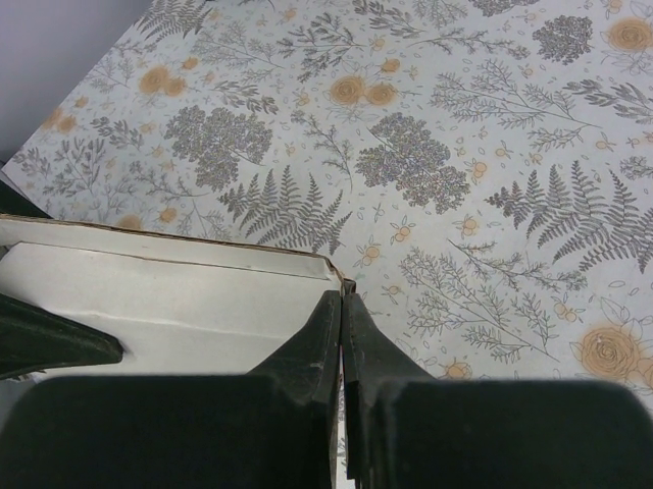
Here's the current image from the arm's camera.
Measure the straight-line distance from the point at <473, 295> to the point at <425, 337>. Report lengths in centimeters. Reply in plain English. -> That's roughly 5.6cm.
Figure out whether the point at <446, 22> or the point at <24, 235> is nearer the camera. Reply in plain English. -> The point at <24, 235> is closer.
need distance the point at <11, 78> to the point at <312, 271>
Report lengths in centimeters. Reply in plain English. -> I get 69.1cm.
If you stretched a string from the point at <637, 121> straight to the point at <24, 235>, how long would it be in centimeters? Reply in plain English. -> approx 46.9cm
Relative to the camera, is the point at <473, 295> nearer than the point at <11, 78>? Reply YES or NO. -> YES
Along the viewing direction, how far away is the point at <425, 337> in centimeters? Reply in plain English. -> About 38.2cm from the camera.
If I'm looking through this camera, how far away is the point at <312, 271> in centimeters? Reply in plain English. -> Approximately 15.3cm.
